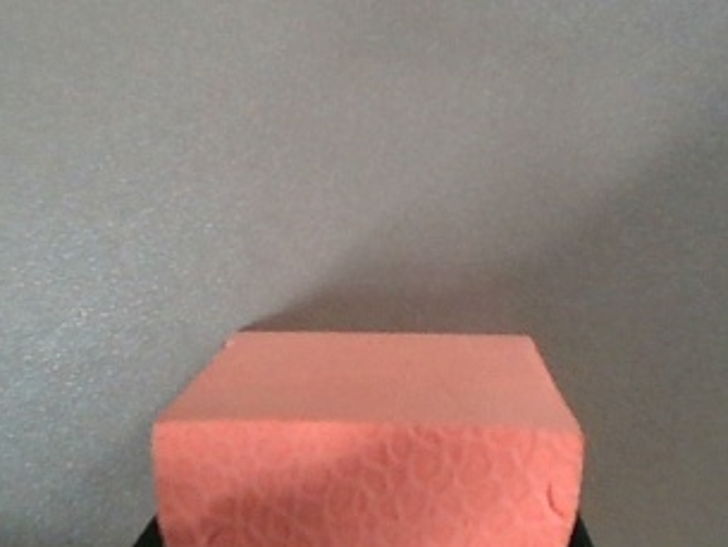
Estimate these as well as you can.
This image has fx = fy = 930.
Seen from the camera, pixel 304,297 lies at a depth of 19 cm.
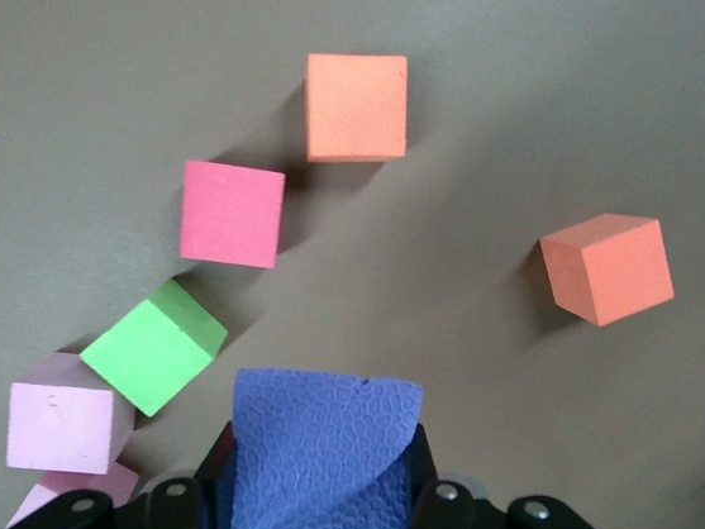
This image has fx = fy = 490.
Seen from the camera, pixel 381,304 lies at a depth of 39 cm.
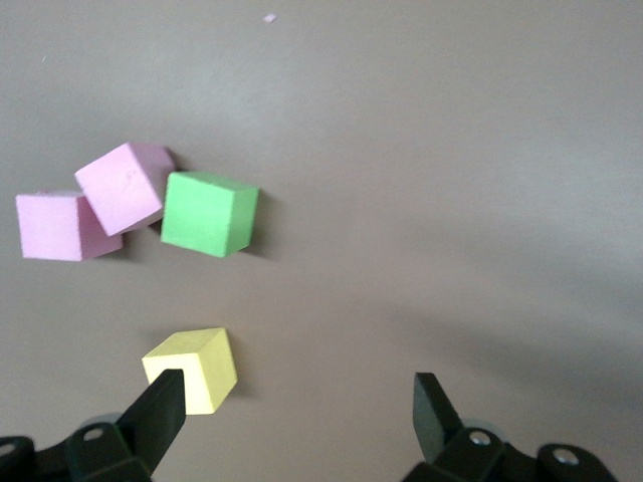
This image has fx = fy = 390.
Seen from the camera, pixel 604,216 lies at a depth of 34 cm.
